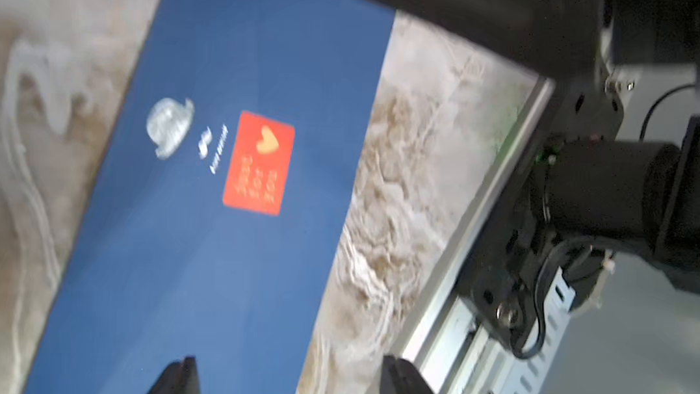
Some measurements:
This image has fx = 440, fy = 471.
<question>If the end effector travels 10 centimetres straight along where it's pointed, does it stop short of the navy envelope at pixel x=197, y=277? Answer yes or no.</question>
<answer>no</answer>
<question>Should the hand be moved left or right to match up with the navy envelope at pixel x=197, y=277?</question>
<answer>left</answer>
